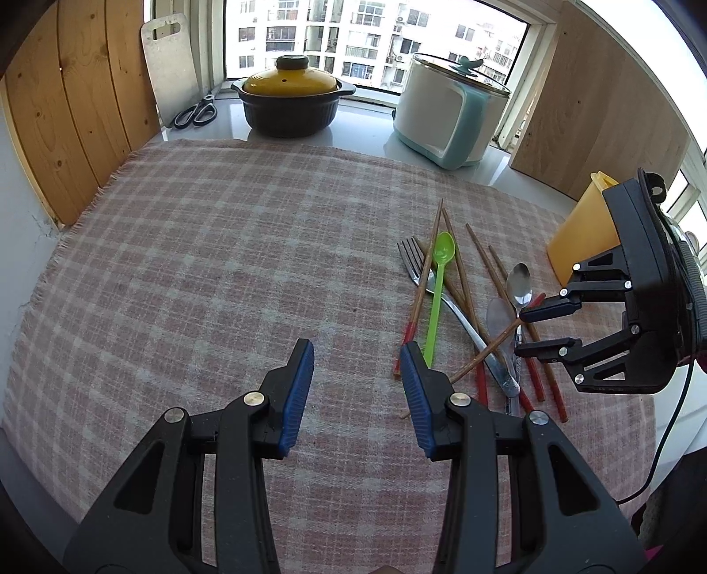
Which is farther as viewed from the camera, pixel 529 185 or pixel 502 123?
pixel 502 123

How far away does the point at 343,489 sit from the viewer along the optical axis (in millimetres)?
149

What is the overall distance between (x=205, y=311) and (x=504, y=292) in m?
0.291

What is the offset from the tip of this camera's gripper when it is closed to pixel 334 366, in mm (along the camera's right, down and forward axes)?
(-15, 32, 69)

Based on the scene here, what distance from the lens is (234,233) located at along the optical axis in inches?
9.95

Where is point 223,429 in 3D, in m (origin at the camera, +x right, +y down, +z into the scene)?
(-0.036, 0.042, 0.061)

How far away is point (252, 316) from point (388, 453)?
0.150 metres

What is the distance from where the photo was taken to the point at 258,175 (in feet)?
1.003

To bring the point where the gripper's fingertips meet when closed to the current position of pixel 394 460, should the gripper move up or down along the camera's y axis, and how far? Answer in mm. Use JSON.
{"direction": "down", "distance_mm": 97}

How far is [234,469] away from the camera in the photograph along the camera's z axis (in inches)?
1.92

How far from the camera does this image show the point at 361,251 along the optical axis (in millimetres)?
263

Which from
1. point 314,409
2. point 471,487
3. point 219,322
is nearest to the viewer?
point 471,487

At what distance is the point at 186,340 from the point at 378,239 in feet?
0.675

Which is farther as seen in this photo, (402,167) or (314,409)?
(402,167)

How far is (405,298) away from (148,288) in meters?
0.245

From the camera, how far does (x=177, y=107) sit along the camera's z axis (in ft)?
1.227

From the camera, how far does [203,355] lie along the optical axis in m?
0.184

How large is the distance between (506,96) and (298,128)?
1.041 feet

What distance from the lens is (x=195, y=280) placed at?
21.8 cm

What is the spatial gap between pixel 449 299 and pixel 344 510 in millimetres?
197

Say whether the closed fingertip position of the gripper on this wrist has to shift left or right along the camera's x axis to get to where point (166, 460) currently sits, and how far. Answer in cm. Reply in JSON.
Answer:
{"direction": "left", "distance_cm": 4.8}

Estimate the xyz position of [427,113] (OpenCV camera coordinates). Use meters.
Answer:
(0.105, -0.239, 0.331)

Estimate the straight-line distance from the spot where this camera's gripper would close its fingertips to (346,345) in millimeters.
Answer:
81

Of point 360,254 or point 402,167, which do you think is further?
point 402,167

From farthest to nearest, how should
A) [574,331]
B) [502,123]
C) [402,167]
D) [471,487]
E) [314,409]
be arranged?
[502,123], [402,167], [574,331], [314,409], [471,487]

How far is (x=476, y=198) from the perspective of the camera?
13.81 inches

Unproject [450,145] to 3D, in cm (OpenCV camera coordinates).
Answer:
(12.7, -17.7, 31.3)
